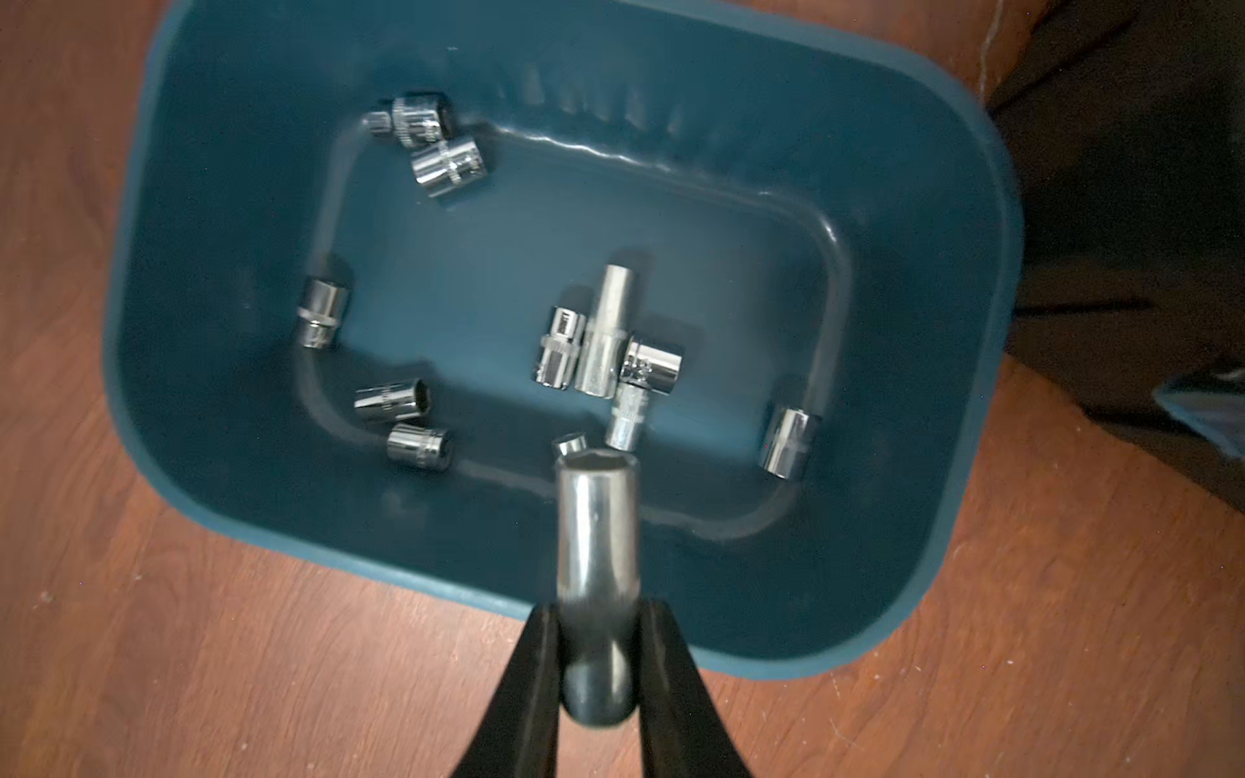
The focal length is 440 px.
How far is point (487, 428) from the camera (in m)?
0.184
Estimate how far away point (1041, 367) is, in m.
0.164
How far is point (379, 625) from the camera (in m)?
0.194
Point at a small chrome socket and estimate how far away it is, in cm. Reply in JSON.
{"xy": [399, 400], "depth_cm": 17.5}
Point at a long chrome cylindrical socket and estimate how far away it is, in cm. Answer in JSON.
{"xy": [598, 476], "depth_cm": 8.1}
